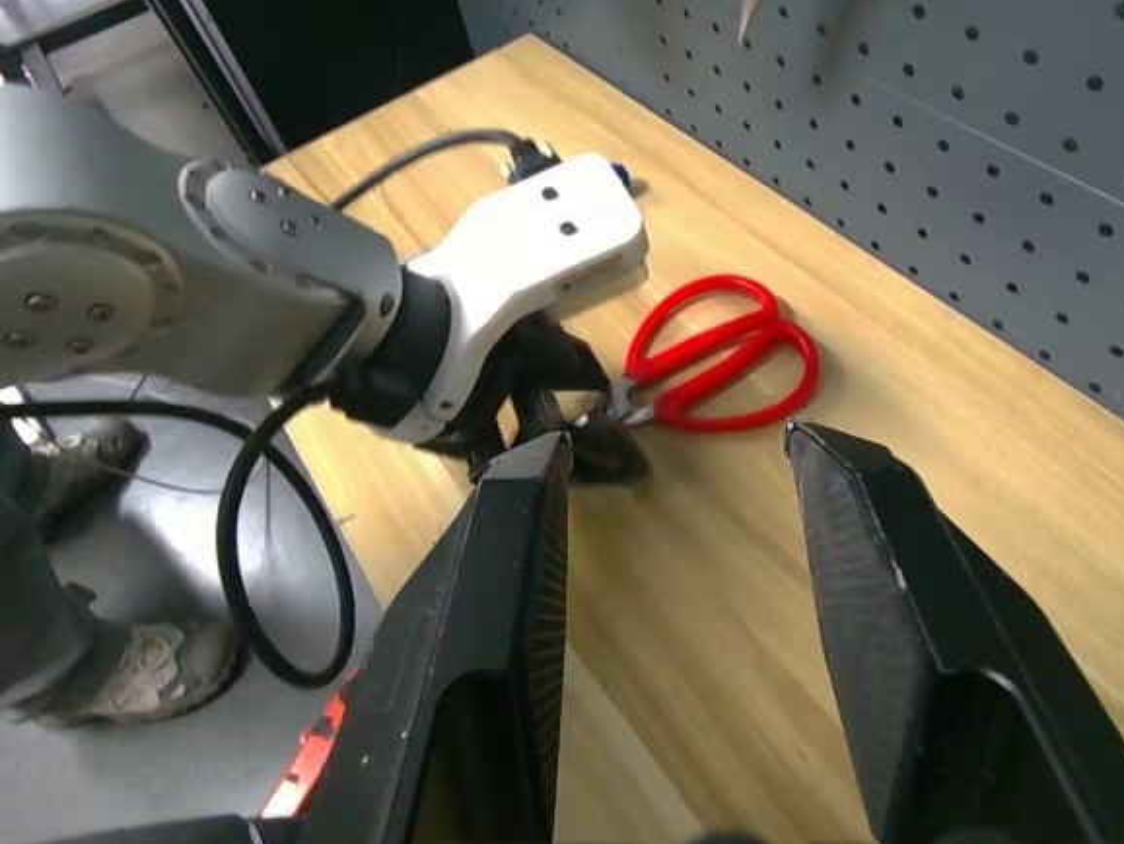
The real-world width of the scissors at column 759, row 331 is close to 9 cm.
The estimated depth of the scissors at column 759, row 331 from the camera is 39 cm.
